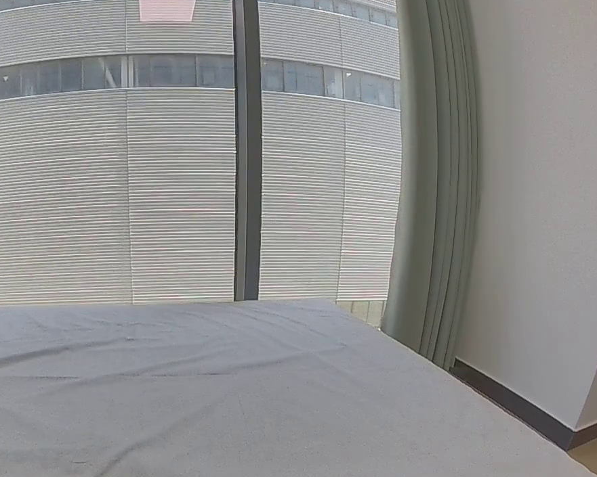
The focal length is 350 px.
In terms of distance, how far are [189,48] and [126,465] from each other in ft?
5.493

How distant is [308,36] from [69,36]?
1098 mm

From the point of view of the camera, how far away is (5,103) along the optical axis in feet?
3.787

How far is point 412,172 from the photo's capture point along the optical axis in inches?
67.43

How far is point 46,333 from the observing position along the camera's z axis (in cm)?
86.5

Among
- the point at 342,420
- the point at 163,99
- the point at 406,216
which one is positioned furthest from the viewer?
the point at 406,216

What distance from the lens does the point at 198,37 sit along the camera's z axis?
1529 mm

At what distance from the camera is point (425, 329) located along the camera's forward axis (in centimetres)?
180.8

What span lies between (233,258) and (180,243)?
0.261 m

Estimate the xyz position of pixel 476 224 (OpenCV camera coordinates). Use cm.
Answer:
(93.0, -9.4, 186.8)

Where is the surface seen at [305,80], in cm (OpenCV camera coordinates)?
(6.2, -72.9, 165.0)

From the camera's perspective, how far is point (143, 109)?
4.715ft

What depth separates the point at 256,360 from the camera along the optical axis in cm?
86.7

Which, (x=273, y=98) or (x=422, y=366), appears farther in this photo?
(x=273, y=98)

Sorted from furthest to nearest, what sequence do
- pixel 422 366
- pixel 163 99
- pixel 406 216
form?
pixel 406 216
pixel 163 99
pixel 422 366

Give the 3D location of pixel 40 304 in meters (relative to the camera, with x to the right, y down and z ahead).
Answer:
(-1.140, 0.264, 1.255)

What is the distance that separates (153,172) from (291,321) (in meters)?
0.878

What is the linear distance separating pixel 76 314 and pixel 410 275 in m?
1.500

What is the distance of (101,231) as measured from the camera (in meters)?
1.375

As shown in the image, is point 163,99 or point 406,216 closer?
point 163,99

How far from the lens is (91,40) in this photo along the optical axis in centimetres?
131.7

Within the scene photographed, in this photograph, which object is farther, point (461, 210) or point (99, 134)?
point (461, 210)

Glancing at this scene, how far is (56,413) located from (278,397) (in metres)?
0.455
